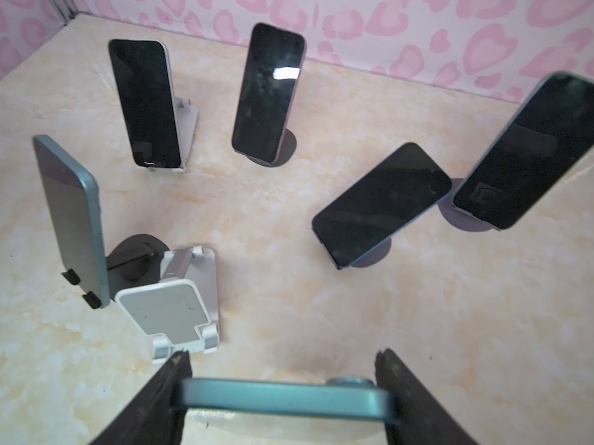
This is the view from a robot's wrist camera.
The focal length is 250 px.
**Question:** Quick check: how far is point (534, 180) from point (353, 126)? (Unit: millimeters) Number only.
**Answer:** 241

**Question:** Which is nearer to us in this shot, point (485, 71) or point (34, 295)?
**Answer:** point (34, 295)

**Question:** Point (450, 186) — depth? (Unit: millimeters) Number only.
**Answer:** 270

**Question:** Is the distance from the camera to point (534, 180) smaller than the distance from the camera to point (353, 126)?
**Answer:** yes

